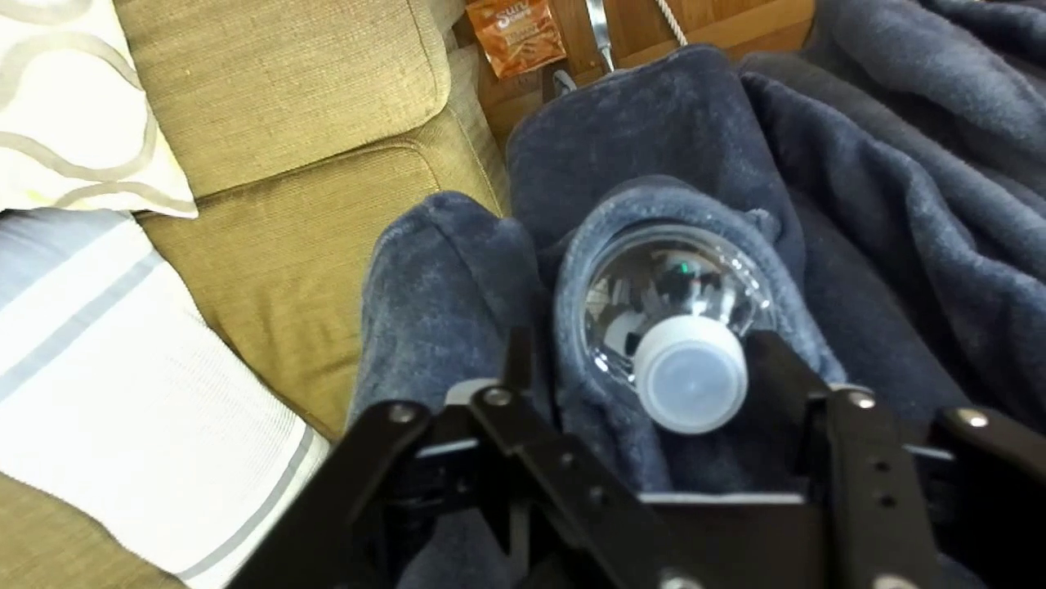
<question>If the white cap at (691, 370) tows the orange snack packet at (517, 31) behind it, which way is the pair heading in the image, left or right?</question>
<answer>Right.</answer>
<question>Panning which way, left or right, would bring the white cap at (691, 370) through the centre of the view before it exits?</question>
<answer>Right.</answer>
